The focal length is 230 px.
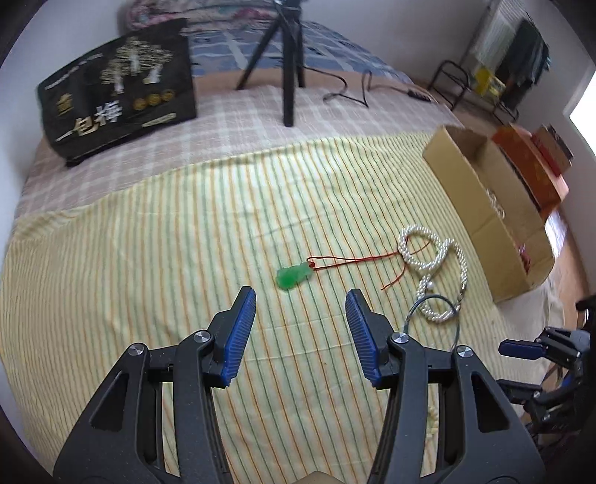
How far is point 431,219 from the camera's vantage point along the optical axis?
242 mm

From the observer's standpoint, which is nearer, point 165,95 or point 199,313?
point 199,313

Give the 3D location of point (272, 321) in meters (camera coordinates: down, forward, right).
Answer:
(0.066, 0.166, -0.020)

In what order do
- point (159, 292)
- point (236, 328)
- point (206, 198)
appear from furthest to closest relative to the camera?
point (206, 198) > point (159, 292) > point (236, 328)

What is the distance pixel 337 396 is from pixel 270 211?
17.1 cm

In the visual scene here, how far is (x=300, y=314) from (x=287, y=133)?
0.218 meters

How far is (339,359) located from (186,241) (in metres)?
0.161

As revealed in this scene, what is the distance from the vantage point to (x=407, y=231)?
222 mm

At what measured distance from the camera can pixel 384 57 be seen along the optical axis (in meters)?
1.336

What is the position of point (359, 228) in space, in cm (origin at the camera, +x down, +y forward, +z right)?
(-0.7, 21.9, 5.9)

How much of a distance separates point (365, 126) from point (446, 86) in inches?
87.28

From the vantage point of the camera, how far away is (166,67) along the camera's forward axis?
192 mm

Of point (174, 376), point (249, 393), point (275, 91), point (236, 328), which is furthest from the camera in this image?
point (275, 91)

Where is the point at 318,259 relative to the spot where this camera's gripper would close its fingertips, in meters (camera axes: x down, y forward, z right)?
(-0.014, 0.066, 0.017)

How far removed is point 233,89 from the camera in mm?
319

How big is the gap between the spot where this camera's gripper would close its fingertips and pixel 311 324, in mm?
53

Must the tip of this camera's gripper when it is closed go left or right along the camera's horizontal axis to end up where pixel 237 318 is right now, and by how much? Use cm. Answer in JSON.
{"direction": "left", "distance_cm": 2.7}

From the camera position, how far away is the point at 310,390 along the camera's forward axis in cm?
14.5

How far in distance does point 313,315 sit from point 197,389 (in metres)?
0.130

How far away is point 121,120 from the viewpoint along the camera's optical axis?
205 mm

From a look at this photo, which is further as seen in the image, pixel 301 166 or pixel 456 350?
pixel 301 166

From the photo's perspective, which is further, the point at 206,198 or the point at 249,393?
the point at 206,198

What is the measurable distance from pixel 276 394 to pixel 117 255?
0.180 meters

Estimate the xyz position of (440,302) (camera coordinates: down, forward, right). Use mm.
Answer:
(68, 194, 144)

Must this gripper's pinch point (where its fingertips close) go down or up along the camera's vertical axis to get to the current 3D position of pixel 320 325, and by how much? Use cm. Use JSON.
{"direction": "down", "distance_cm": 3.6}

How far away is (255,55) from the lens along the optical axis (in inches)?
10.54

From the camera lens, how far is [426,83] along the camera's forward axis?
154.0 cm
